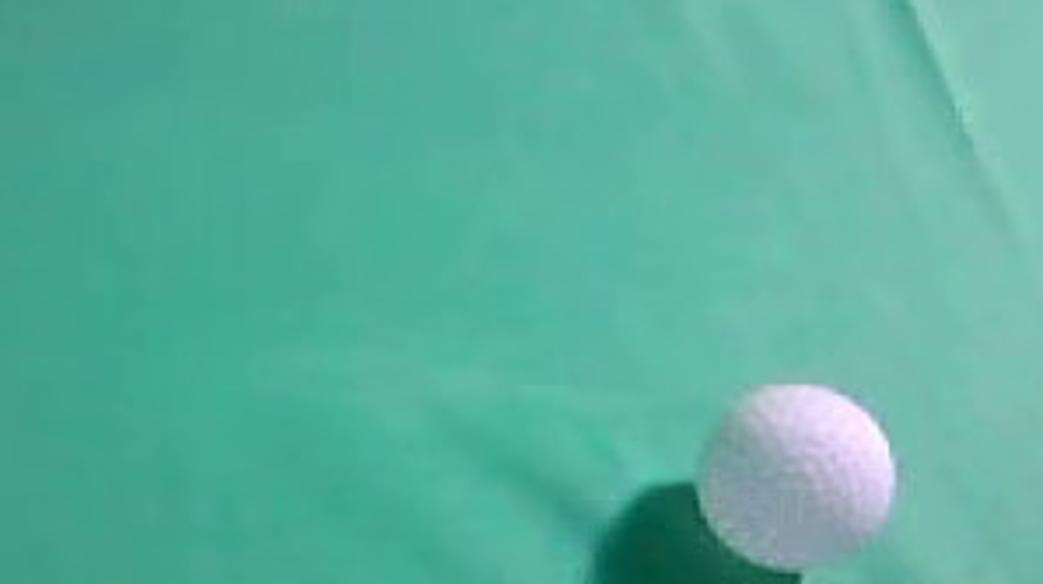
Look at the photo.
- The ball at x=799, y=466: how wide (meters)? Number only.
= 0.039
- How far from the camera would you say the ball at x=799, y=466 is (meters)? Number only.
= 0.354
